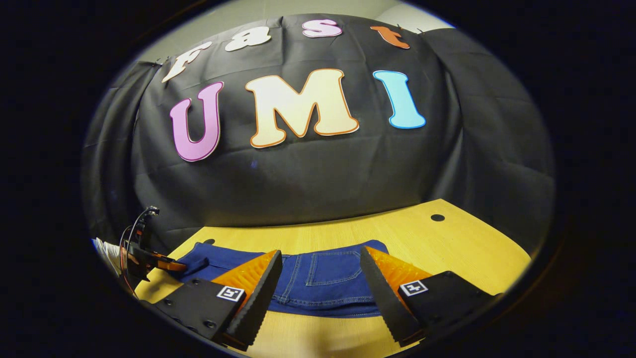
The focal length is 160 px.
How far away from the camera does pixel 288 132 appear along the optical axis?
47.6 centimetres

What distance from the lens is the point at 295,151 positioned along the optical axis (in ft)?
1.618

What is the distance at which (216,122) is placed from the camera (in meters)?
0.424

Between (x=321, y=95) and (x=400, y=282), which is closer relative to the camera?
(x=400, y=282)

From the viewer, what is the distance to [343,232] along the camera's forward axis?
50.6 centimetres

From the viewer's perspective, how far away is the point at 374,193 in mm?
555

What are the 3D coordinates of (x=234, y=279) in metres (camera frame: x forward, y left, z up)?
(0.081, 0.060, -0.078)

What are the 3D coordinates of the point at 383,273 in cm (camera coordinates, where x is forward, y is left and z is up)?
(9.1, -4.8, -7.5)

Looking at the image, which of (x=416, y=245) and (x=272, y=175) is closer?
(x=416, y=245)

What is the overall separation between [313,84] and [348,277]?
631 mm

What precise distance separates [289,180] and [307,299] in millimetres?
405

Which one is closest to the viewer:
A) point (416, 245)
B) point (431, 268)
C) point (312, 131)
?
point (431, 268)

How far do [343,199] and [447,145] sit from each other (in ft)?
1.817

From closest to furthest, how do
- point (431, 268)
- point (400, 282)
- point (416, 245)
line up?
point (400, 282) < point (431, 268) < point (416, 245)

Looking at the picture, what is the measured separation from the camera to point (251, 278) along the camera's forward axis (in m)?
0.087

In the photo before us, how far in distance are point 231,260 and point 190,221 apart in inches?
17.93

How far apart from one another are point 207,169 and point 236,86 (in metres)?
0.373

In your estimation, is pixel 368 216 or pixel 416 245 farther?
pixel 368 216

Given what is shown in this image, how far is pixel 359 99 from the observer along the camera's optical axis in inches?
18.58

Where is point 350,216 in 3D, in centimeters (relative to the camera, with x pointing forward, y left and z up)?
(58.6, -12.2, -14.4)

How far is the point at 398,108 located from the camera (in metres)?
0.473

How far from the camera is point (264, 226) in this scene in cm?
60.2

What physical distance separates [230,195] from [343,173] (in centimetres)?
42.6
